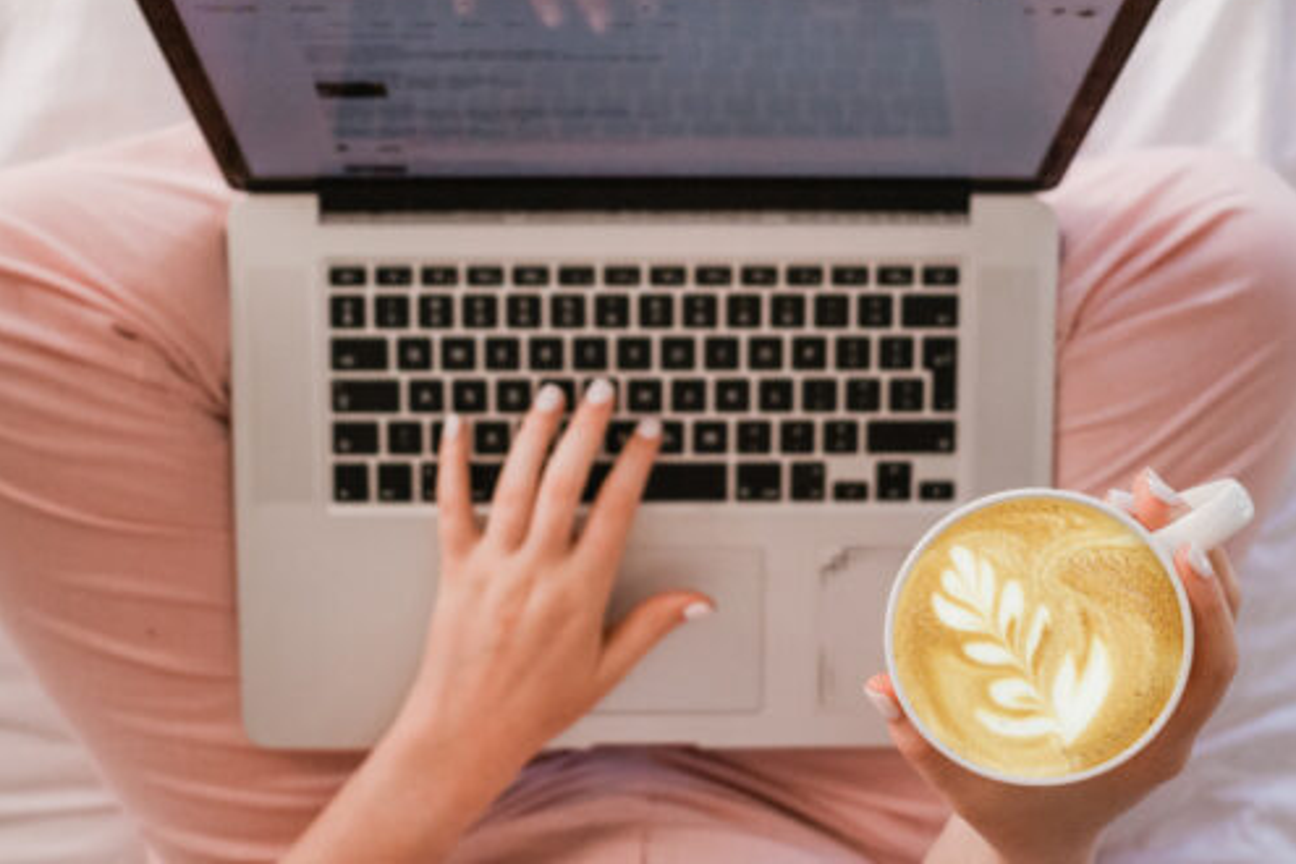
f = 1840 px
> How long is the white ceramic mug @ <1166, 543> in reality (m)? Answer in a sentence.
The true length of the white ceramic mug @ <1166, 543>, not its pixel size, is 0.128 m.
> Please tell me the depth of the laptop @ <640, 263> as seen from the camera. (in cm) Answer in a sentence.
The z-distance from the camera to the laptop @ <640, 263> is 76.1 cm.
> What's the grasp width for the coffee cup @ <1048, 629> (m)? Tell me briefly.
The coffee cup @ <1048, 629> has a width of 0.096 m.
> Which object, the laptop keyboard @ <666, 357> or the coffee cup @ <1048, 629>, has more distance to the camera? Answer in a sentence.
In this photo, of the laptop keyboard @ <666, 357> and the coffee cup @ <1048, 629>, the more distant one is the laptop keyboard.
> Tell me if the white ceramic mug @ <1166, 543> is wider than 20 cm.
No.
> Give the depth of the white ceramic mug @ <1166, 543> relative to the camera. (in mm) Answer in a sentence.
From the viewpoint of this photo, the white ceramic mug @ <1166, 543> is 585 mm away.
